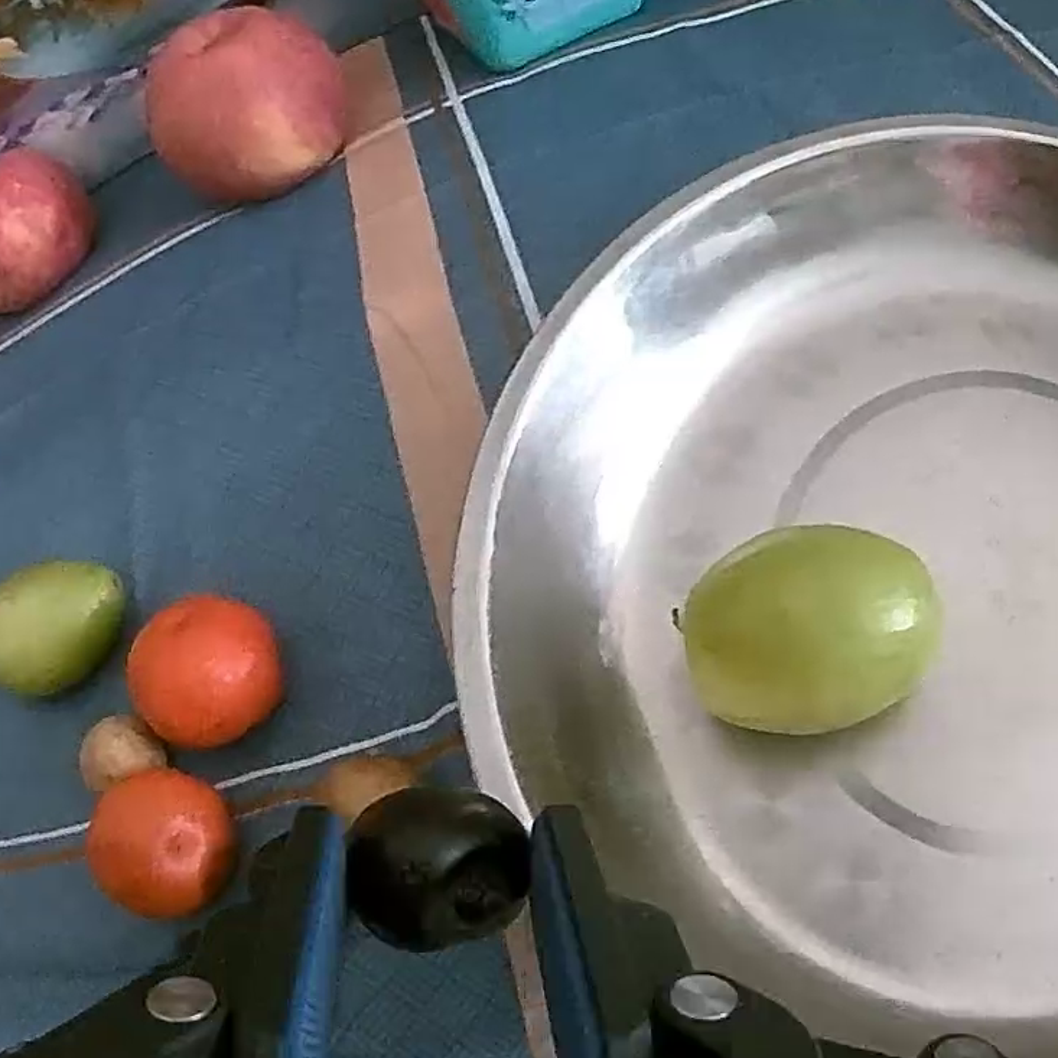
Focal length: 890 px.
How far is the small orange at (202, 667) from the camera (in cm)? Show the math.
Real size ≈ 3.8 cm
Opposite edges: (191, 596), (216, 747)
Apparent size = √((216 − 191)² + (747 − 596)²) = 153 px
Depth = focal length × real size ÷ apparent size = 890 × 3.8 ÷ 153 = 22.1 cm
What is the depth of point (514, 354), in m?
0.230
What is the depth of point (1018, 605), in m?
0.161
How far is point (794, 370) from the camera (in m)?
0.201
